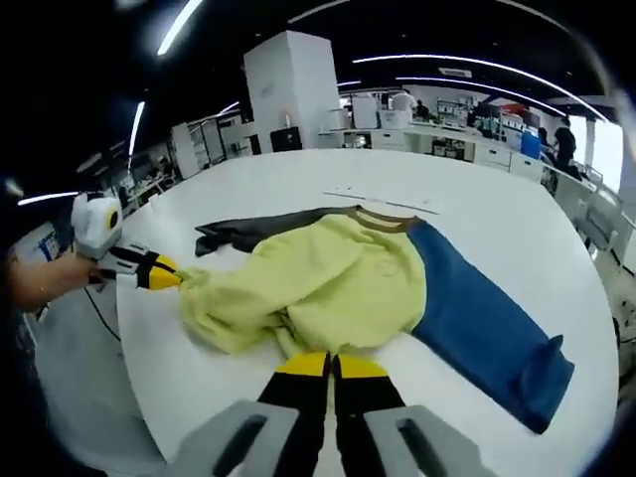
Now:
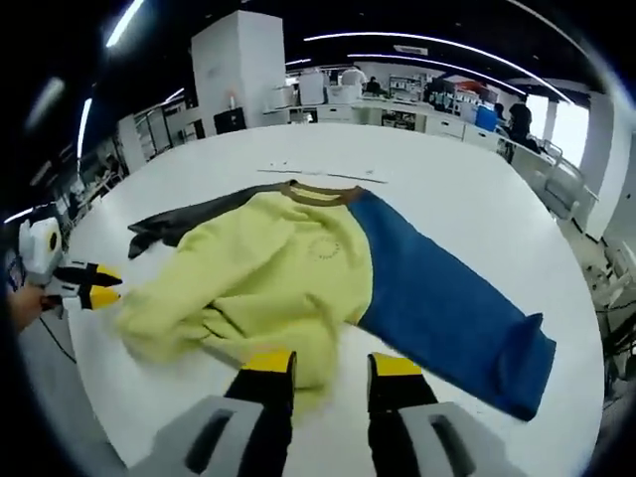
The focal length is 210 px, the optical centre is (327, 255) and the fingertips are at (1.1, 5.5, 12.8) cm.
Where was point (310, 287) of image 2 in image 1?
[374, 300]
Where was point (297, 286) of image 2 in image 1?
[363, 298]
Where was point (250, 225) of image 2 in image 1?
[323, 242]
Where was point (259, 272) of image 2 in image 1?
[330, 283]
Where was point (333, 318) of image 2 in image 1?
[390, 327]
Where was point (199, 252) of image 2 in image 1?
[273, 260]
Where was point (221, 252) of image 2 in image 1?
[294, 262]
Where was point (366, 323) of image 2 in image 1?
[418, 332]
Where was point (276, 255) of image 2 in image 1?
[346, 271]
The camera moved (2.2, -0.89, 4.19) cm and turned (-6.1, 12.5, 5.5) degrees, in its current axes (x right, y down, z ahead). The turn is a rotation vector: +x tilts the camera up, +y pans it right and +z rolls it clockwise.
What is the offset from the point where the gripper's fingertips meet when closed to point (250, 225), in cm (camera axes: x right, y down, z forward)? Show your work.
In image 1: (323, 242)
Lens distortion: too large to triangulate
Estimated depth: about 28.0 cm
Right of the camera: about -10.8 cm
Down from the camera: about -4.3 cm
From the fingertips = (right, down, depth) - fingertips = (-10.8, -4.3, 28.0) - (1.1, 5.5, 12.8) = (-11.9, -9.8, 15.2) cm
Between the fingers? no
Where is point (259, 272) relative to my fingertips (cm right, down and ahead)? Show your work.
In image 1: (330, 283)
Lens distortion: too large to triangulate
Estimated depth: about 20.1 cm
Right of the camera: about -6.7 cm
Down from the camera: about 1.7 cm
From the fingertips = (right, down, depth) - fingertips = (-6.7, 1.7, 20.1) - (1.1, 5.5, 12.8) = (-7.8, -3.8, 7.3) cm
Between the fingers? no
